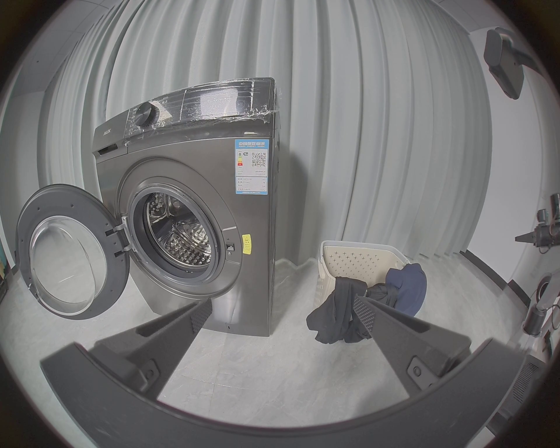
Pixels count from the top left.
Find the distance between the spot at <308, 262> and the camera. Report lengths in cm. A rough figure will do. About 101 centimetres.
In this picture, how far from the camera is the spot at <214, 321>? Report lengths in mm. Its depth is about 509 millimetres.
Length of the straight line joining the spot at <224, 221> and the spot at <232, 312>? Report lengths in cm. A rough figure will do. That's roughly 34 centimetres.
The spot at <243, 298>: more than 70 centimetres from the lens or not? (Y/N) N.
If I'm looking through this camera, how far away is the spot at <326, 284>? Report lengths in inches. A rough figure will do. It's roughly 19 inches from the lens.
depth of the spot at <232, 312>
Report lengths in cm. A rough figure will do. 47 centimetres.
